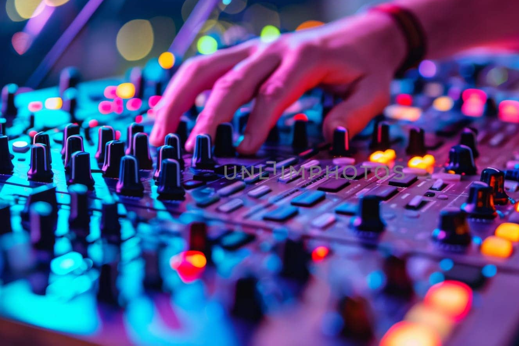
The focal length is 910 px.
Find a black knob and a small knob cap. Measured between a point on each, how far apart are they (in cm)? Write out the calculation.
Black knob: at (42, 226), depth ~ 32.6 cm
Small knob cap: at (170, 181), depth ~ 37.5 cm
Gap in the image plane ~ 4.1 cm
Depth gap = 37.5 - 32.6 = 4.9 cm
Total distance = sqrt(gap in the image plane**2 + depth gap**2) = sqrt(4.1**2 + 4.9**2) = 6.4 cm
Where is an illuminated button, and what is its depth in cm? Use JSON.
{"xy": [450, 298], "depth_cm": 29.4}
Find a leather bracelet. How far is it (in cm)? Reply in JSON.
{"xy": [408, 33], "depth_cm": 59.5}
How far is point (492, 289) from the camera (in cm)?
30.2
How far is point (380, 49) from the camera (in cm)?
56.3
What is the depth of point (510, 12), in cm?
62.6
